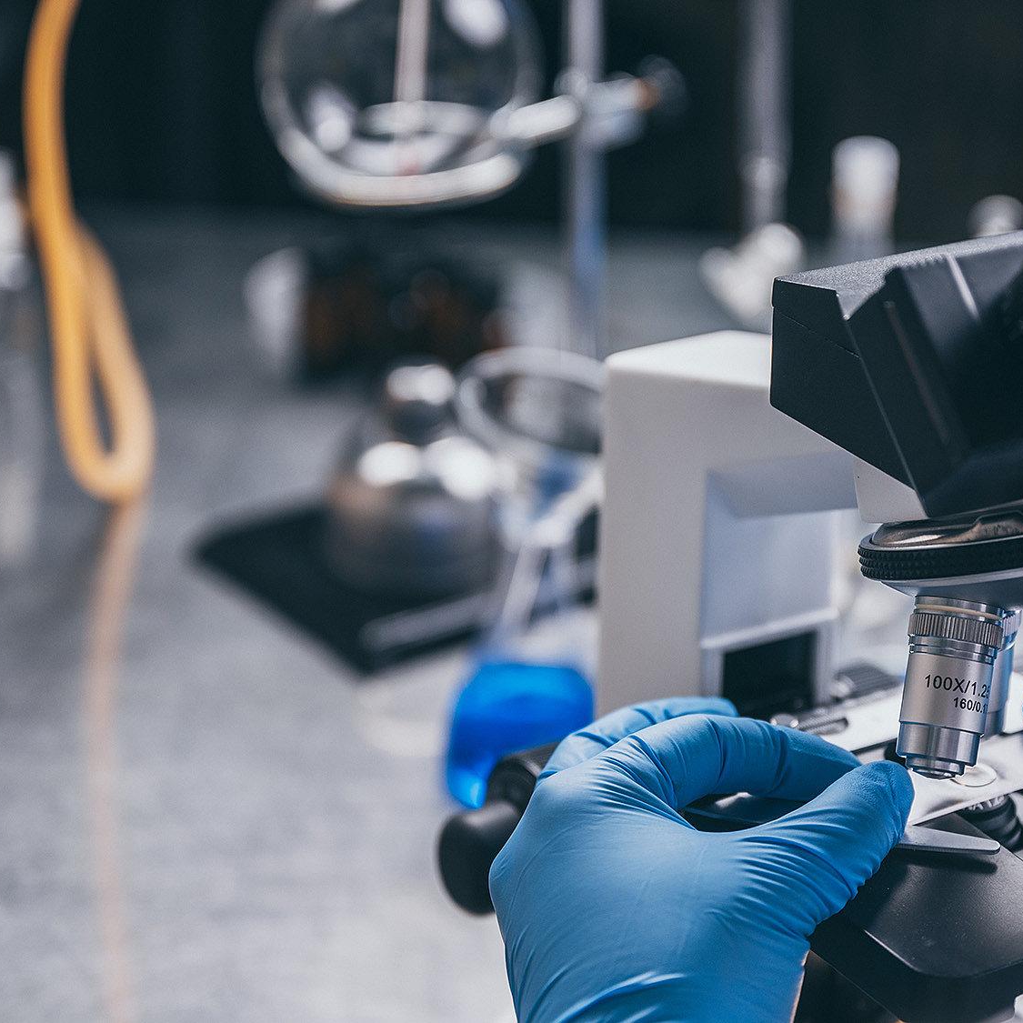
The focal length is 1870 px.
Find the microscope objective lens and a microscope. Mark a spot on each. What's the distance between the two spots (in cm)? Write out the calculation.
Microscope objective lens: pixel (953, 683), depth ≈ 51.4 cm
Microscope: pixel (971, 545), depth ≈ 49.5 cm
Gap in the image plane ≈ 3.9 cm
Depth gap = 51.4 - 49.5 = 1.9 cm
Total distance = √(gap in the image plane² + depth gap²) = √(3.9² + 1.9²) = 4.3 cm
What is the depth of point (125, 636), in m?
0.959
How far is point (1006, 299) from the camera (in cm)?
49.2
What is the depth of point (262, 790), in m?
0.824
